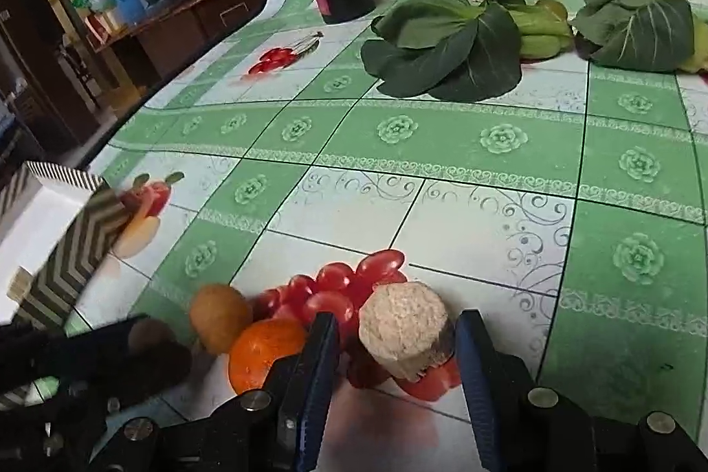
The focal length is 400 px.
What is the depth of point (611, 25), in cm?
19.7
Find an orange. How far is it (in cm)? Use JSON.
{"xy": [266, 340], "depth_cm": 11.9}
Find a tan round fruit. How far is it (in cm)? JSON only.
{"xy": [219, 311], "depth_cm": 13.8}
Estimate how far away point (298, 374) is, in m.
0.088
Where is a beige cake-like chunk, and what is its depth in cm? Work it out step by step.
Pixel: (406, 331)
Edges: (375, 287), (435, 364)
Size in the image = √((435 - 375)² + (364 - 287)²) = 98 px
Actual size ≈ 3.0 cm
Distance from the camera = focal length · actual size / size in the image = 400 · 3.0 / 98 = 12.2 cm
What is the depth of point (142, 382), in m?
0.113
